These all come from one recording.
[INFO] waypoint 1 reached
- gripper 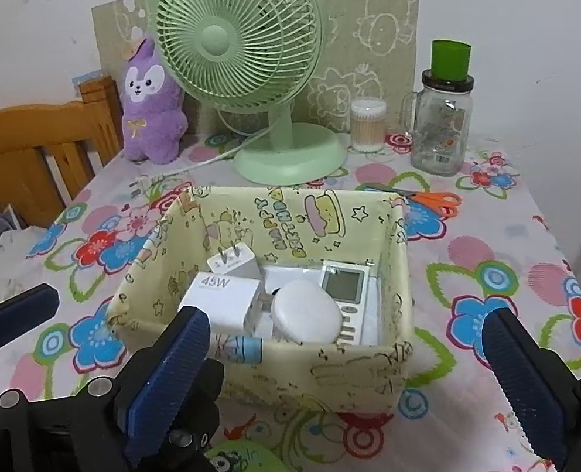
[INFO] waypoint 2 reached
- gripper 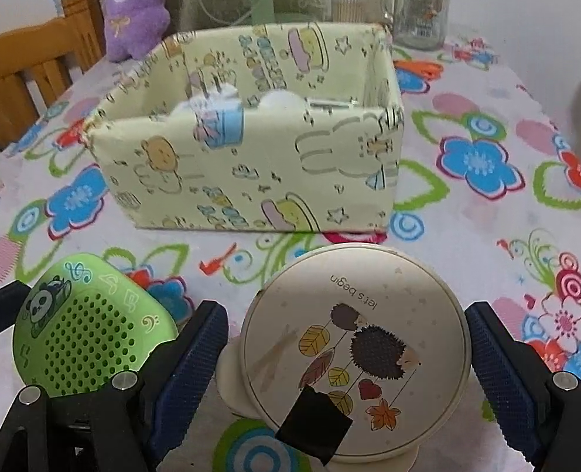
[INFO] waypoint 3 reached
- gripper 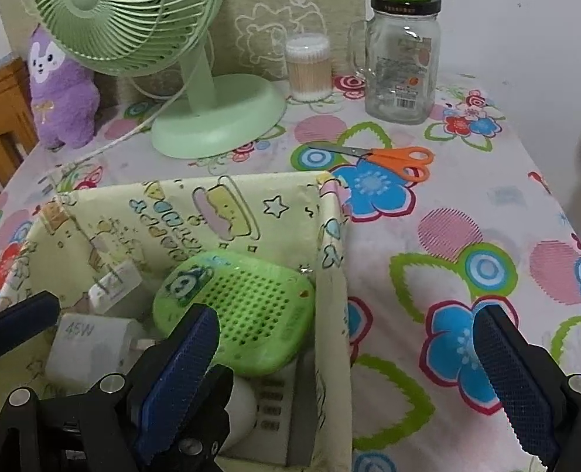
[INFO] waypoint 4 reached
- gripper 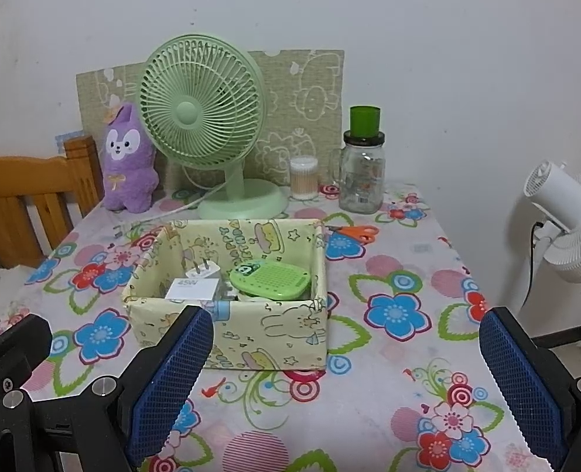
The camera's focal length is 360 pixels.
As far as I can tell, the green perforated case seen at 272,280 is 40.3 cm from the camera.
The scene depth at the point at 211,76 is 45.3 cm.
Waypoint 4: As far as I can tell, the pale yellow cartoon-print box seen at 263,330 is 31.7 cm from the camera.
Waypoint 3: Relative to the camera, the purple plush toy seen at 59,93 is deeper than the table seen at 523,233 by 14.3 cm.
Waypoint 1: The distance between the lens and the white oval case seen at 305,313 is 25.0 cm.
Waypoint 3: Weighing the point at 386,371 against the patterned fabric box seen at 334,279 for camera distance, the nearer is the patterned fabric box seen at 334,279.
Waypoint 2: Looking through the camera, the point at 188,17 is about 56.8 cm away.
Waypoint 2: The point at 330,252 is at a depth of 12.4 cm.
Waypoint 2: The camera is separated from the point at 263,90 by 31.3 cm.
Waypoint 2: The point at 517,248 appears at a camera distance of 21.9 cm.
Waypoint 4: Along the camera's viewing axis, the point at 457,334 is 37.4 cm out.
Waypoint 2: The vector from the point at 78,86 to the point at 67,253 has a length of 39.0 cm.
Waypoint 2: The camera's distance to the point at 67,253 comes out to 26.3 cm.
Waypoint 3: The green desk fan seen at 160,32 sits 25.0 cm from the camera.
